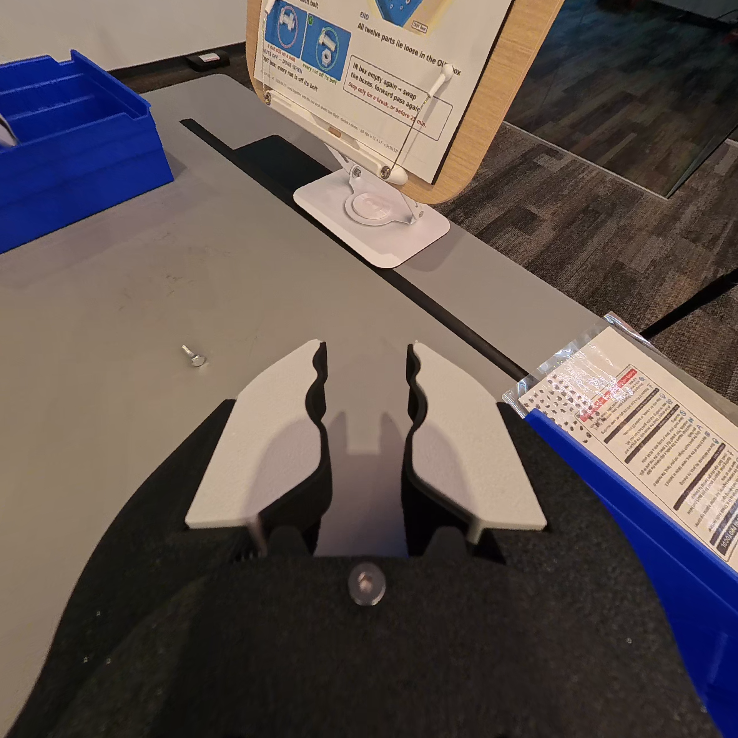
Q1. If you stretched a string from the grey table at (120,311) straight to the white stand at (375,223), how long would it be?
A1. Around 14.3 inches.

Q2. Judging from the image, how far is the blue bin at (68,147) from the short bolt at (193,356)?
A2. Just about 12.2 inches.

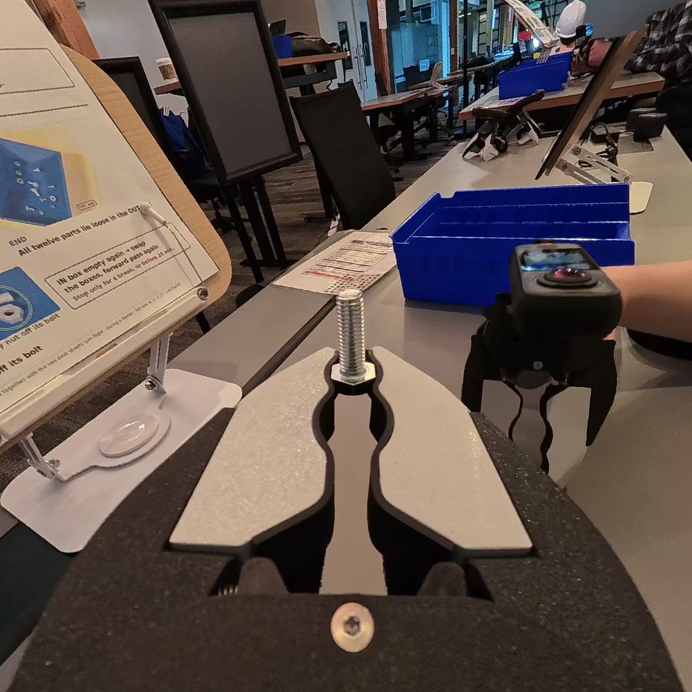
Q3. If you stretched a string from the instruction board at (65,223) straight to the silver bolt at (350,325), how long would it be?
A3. Around 12.1 inches.

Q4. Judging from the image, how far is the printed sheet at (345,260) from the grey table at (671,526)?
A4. Just about 24.7 inches.

